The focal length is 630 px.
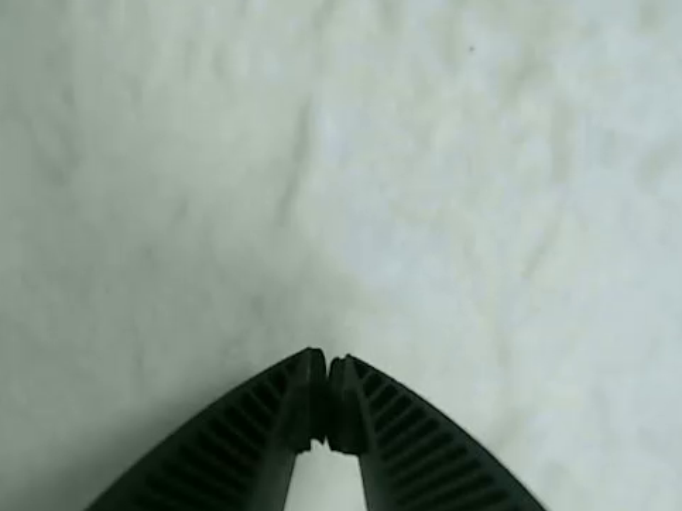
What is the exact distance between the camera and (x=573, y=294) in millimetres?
143

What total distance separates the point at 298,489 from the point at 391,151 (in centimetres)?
7.7

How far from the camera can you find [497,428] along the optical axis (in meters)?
0.139

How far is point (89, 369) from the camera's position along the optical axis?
0.442 ft

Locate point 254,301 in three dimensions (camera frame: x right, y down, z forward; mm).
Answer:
(-19, 10, 139)

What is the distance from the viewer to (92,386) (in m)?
0.134

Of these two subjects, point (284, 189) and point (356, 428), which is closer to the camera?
point (356, 428)

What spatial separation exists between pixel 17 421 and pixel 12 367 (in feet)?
0.036

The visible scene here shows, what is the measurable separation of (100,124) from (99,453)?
0.230 feet

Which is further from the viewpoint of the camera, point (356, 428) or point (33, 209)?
point (33, 209)

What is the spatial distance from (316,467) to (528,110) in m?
0.094

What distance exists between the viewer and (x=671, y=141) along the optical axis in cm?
15.0

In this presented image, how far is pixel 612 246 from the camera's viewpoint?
5.73 inches

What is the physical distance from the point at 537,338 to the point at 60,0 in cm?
12.9

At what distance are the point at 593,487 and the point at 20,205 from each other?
0.139 meters

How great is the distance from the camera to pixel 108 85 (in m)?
0.144

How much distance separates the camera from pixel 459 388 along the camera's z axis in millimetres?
139

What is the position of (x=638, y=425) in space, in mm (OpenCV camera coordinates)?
(68, 39, 141)

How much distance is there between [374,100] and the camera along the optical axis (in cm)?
14.7

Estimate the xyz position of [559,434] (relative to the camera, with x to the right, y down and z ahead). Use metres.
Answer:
(0.049, 0.040, 0.139)

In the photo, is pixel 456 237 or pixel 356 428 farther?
pixel 456 237
